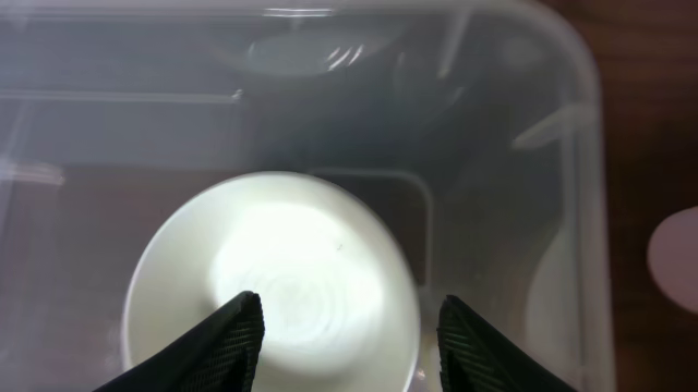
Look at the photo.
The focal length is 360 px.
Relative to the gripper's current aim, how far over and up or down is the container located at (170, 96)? Left by 11.8 cm / up by 3.3 cm.
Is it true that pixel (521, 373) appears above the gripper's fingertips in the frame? No.
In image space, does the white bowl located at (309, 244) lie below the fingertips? No.
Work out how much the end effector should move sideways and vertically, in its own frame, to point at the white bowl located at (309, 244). Left by 2.0 cm / down by 3.3 cm.
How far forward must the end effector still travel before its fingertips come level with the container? 16.8 cm.
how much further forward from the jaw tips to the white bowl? 9.1 cm.
